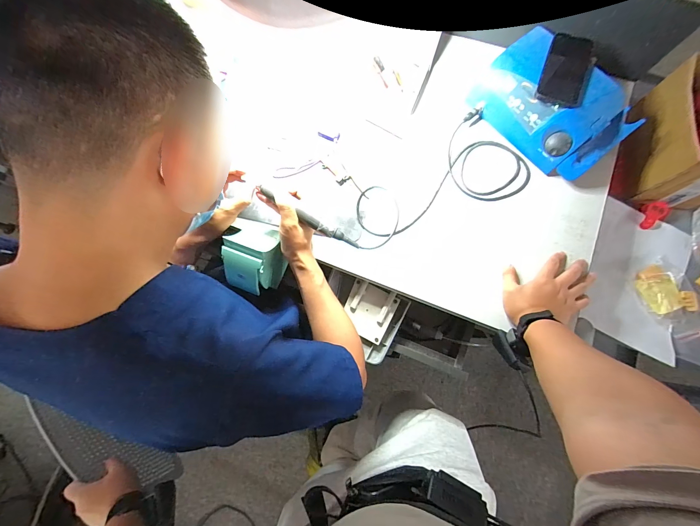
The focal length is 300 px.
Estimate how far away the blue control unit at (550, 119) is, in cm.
58.3
